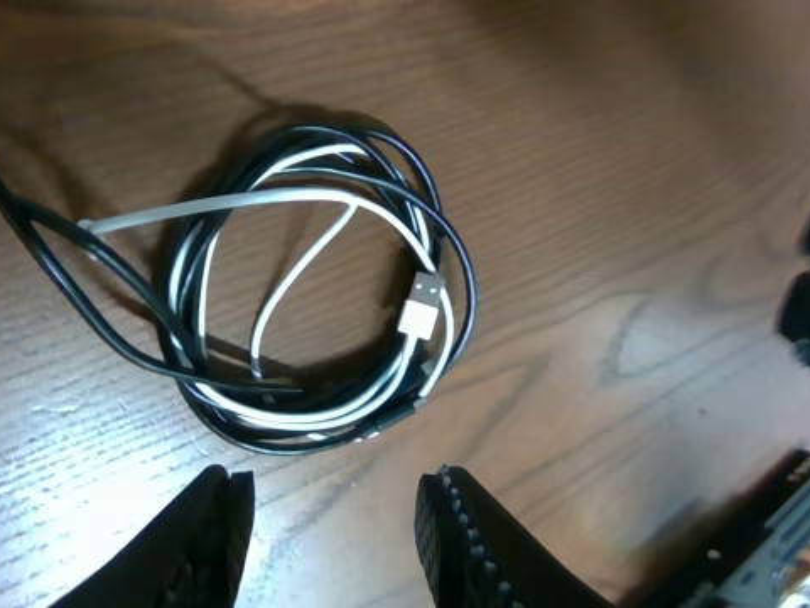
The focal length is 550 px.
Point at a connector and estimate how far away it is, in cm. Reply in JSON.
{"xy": [421, 306], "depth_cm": 22.3}
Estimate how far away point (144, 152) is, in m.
0.18
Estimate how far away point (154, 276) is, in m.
0.19
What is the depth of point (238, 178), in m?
0.19
